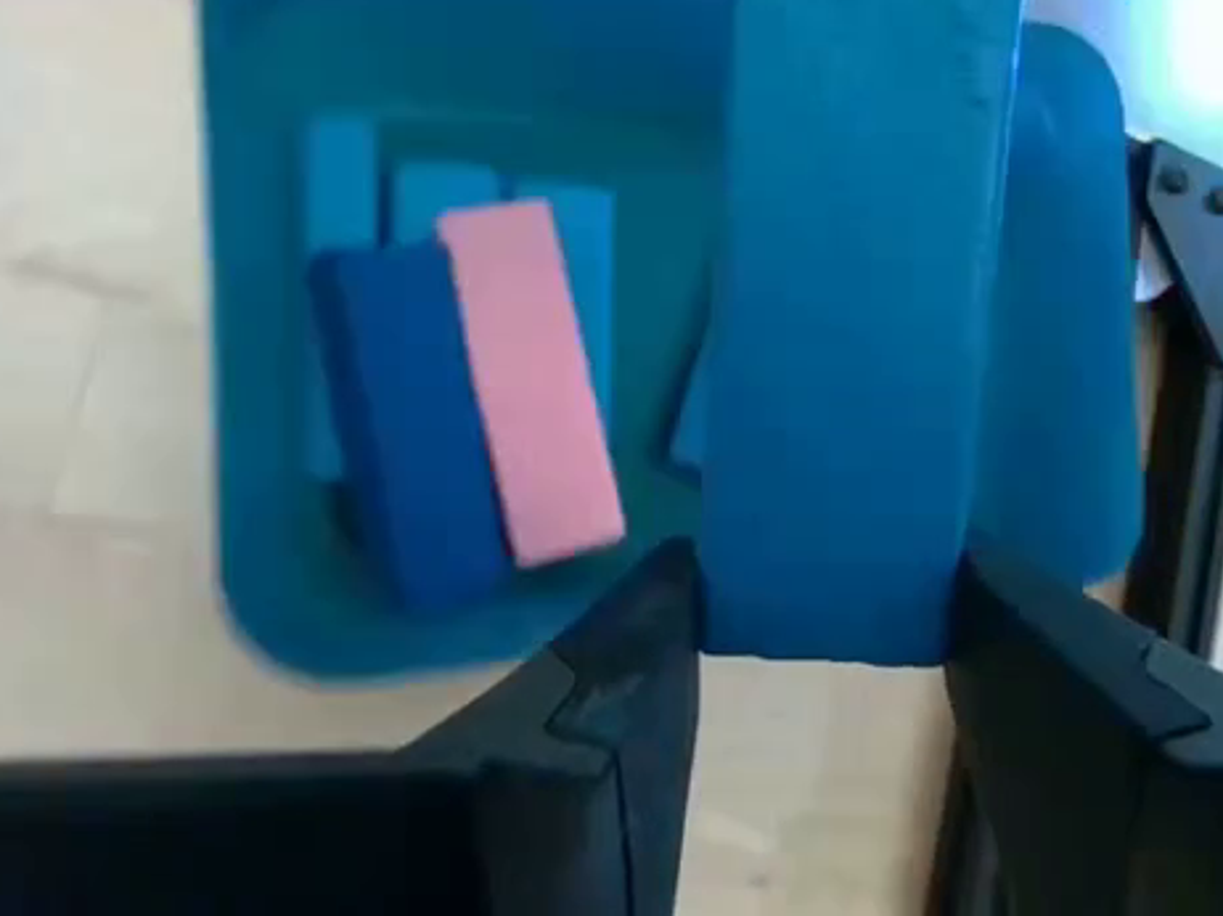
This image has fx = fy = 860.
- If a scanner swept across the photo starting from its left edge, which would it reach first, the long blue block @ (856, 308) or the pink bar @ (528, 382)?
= the pink bar
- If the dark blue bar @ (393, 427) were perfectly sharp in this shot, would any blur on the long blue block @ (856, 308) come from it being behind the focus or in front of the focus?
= in front of the focus
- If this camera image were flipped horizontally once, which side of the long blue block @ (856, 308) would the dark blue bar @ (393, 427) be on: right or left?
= right
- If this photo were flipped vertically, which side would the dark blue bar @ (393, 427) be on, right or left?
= left
